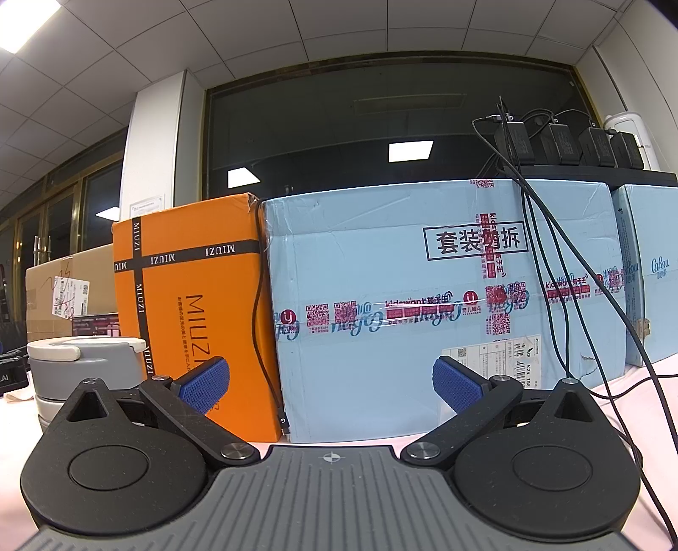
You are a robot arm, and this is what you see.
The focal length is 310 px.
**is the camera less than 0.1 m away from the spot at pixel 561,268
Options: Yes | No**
No

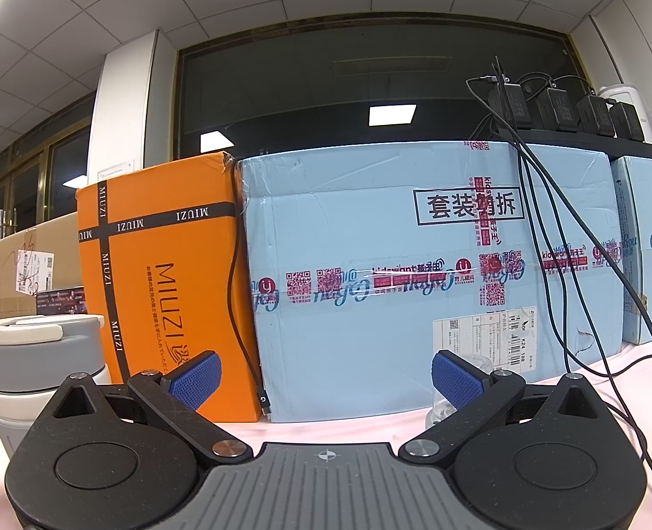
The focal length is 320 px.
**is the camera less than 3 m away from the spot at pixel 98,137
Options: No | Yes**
Yes

